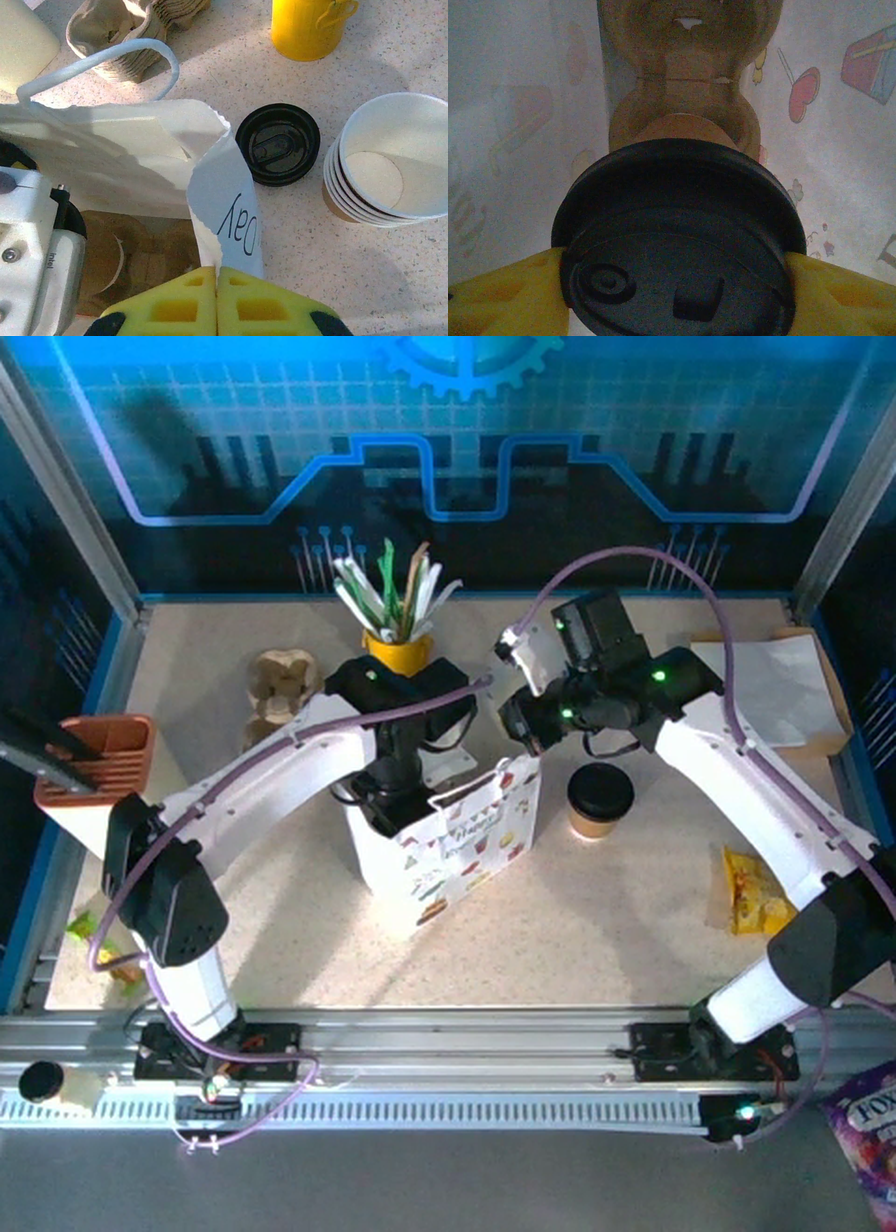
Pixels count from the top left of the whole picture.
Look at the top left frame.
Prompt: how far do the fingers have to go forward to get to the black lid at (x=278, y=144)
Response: about 23.9 cm

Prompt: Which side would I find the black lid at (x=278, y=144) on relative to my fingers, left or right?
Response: right

